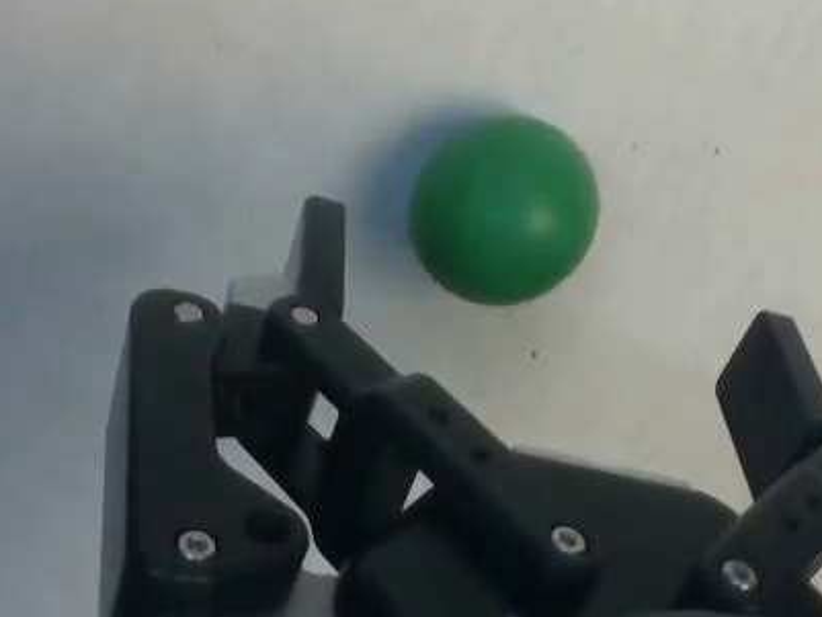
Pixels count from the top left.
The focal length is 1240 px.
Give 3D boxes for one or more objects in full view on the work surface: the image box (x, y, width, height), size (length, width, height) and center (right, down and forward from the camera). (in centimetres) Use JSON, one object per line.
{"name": "green ball", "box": [410, 117, 189, 188], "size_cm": [3.9, 3.6, 4.2], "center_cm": [2.0, -2.7, 29.8]}

